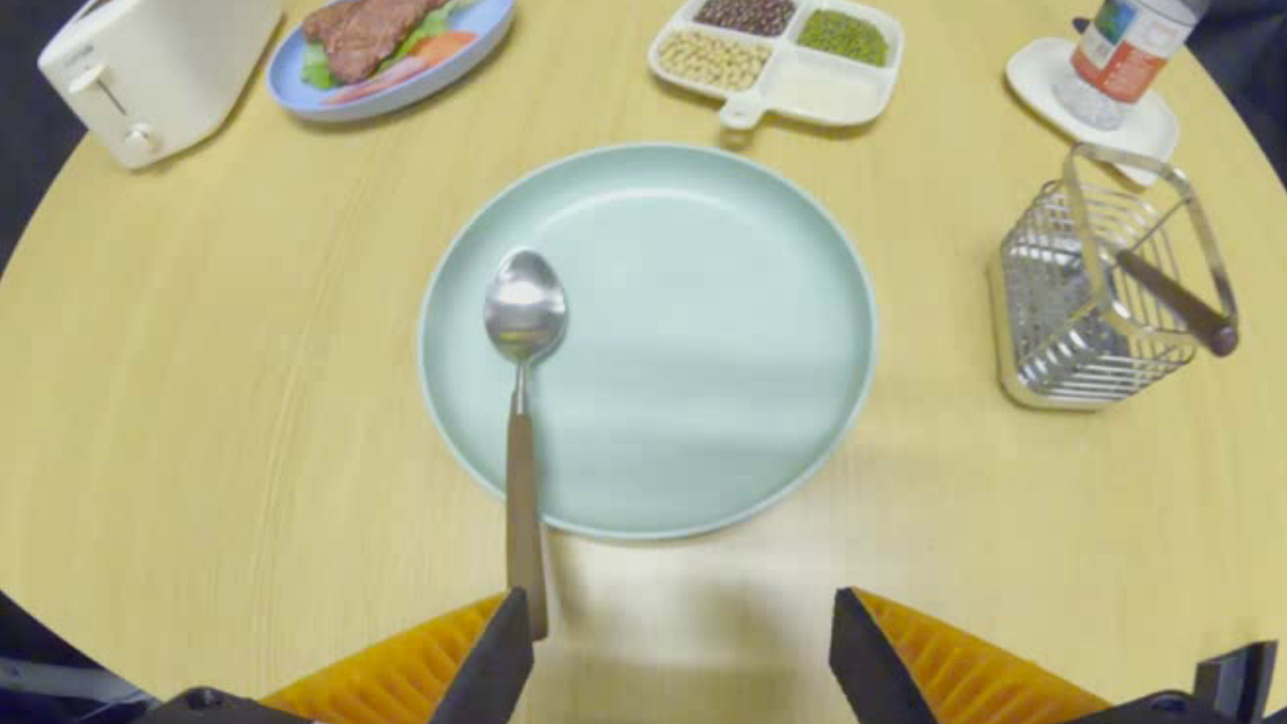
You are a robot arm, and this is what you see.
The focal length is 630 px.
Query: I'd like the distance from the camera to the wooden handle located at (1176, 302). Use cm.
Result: 19 centimeters.
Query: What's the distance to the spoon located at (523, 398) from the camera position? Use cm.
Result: 25 centimeters.
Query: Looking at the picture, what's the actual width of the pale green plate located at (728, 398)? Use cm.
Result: 21 centimeters.
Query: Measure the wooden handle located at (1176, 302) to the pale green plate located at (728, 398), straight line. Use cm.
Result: 20 centimeters.
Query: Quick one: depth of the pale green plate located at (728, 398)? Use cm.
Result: 27 centimeters.
